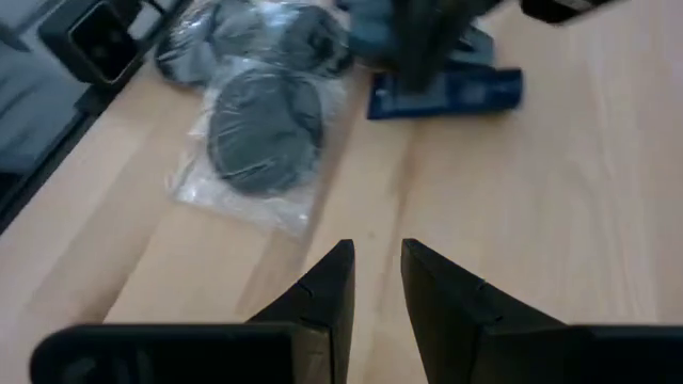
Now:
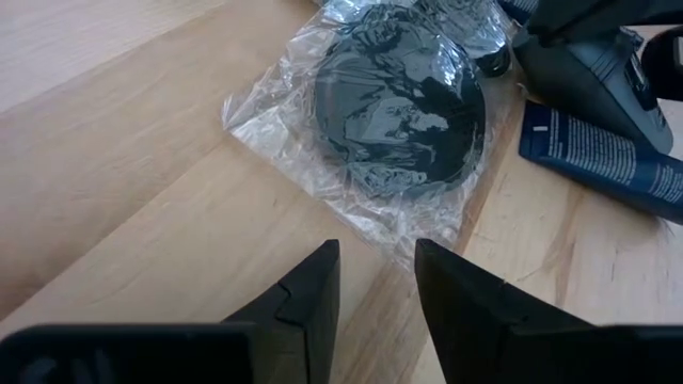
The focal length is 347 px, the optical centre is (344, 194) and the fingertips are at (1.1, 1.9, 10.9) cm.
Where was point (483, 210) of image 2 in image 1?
[339, 169]
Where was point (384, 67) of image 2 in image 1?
[249, 115]
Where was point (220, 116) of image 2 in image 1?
[166, 191]
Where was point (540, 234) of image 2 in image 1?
[383, 167]
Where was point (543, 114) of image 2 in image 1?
[380, 81]
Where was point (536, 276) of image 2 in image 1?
[381, 199]
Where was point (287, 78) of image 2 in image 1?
[197, 150]
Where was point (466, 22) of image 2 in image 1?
[307, 51]
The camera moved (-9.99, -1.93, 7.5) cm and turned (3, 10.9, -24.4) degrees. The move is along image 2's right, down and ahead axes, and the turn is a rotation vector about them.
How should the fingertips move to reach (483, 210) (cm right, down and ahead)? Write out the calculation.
Match in image 1: (339, 169)
Lens distortion: small
Corrected for the turn = (339, 169) rotated by (-3, -10.9, 24.4) degrees = (281, 173)
Parallax in x = 281 - 483 = -202 px
Pixels from centre = 281 - 344 = -63 px
Depth = (focal length * move right - pixels from centre * move ahead) / parallax = (347 * (-9.99) - (-63) * 7.5) / (-202) = (-3466.53 - (-472.5)) / (-202) = -2994.03 / (-202) = 14.8 cm
Right of the camera = (x - centre x) * depth / focal length = (483 - 344) * 14.8 / 347 = 5.9 cm
Down from the camera = (y - centre y) * depth / focal length = (210 - 194) * 14.8 / 347 = 0.7 cm
From the fingertips = (right, down, depth) - fingertips = (5.9, 0.7, 14.8) - (1.1, 1.9, 10.9) = (4.8, -1.2, 3.9) cm
Between the fingers? no
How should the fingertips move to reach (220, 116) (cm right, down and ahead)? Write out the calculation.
Match in image 1: (166, 191)
Lens distortion: small
Corrected for the turn = (166, 191) rotated by (-3, -10.9, 24.4) degrees = (92, 112)
Parallax in x = 92 - 220 = -128 px
Pixels from centre = 92 - 344 = -252 px
Depth = (focal length * move right - pixels from centre * move ahead) / parallax = (347 * (-9.99) - (-252) * 7.5) / (-128) = (-3466.53 - (-1890)) / (-128) = -1576.53 / (-128) = 12.3 cm
Right of the camera = (x - centre x) * depth / focal length = (220 - 344) * 12.3 / 347 = -4.4 cm
Down from the camera = (y - centre y) * depth / focal length = (116 - 194) * 12.3 / 347 = -2.8 cm
From the fingertips = (right, down, depth) - fingertips = (-4.4, -2.8, 12.3) - (1.1, 1.9, 10.9) = (-5.5, -4.7, 1.4) cm
Between the fingers? no
